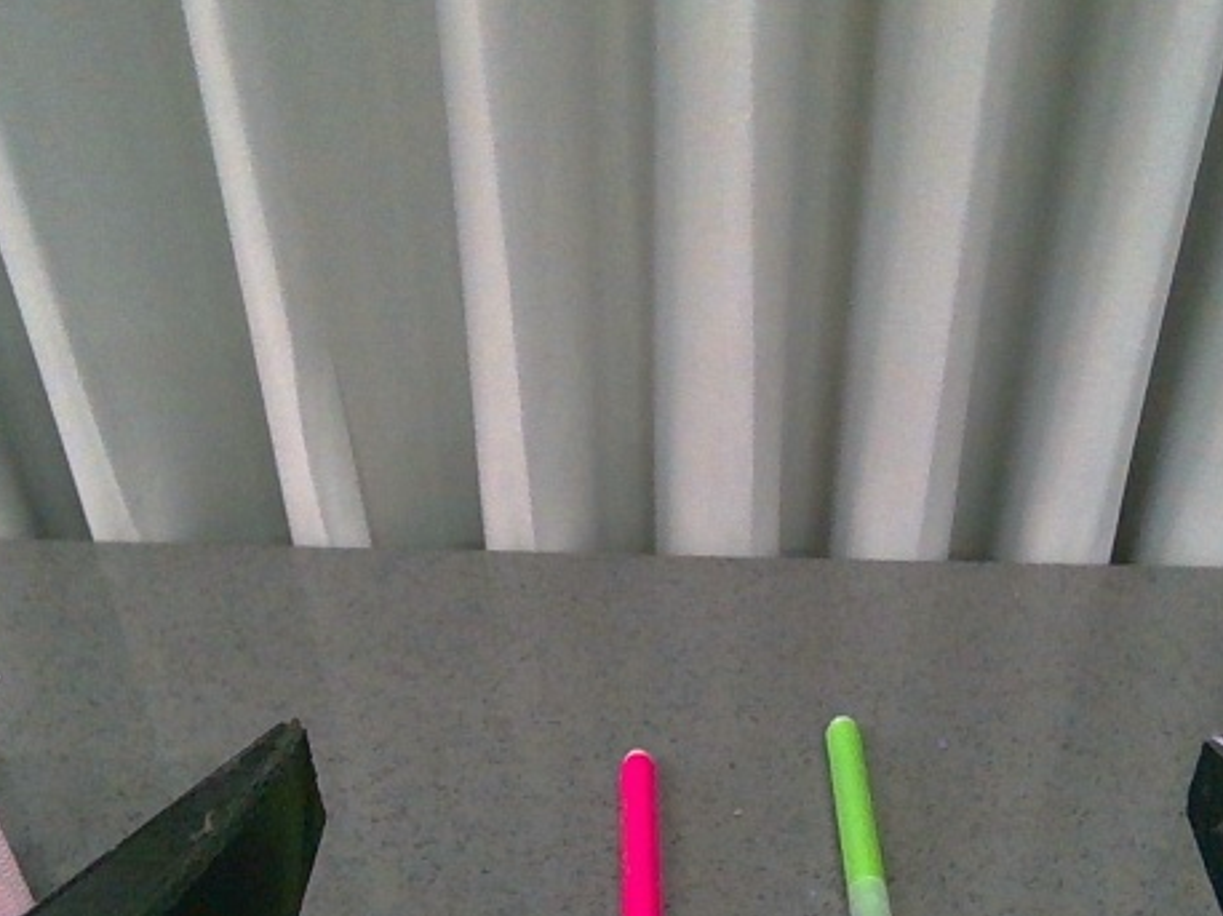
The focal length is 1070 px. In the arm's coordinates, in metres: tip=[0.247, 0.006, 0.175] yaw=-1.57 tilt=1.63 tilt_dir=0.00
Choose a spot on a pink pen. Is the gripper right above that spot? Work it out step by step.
Pink pen: pixel (639, 834)
Where the gripper would land: below the picture
Offset right in the picture ≈ -0.019 m
Offset up in the picture ≈ 0.252 m
Picture right, in the arm's axes = (cos(yaw), sin(yaw)) = (cos(-1.57), sin(-1.57)) = (0.001, -1.000)
Picture up, in the arm's axes = (-sin(yaw), cos(yaw)) = (1.000, 0.001)
Move = offset right · picture right + offset up · picture up = -0.019 · (0.001, -1.000) + 0.252 · (1.000, 0.001) = (0.252, 0.019) m
Goal = tip + move = (0.247, 0.006) + (0.252, 0.019) = (0.499, 0.025) m
Length of the move = √(0.252² + 0.019²) = 0.253 m
Lined up (within 0.02 m)? 0.253 ≥ 0.02, so no
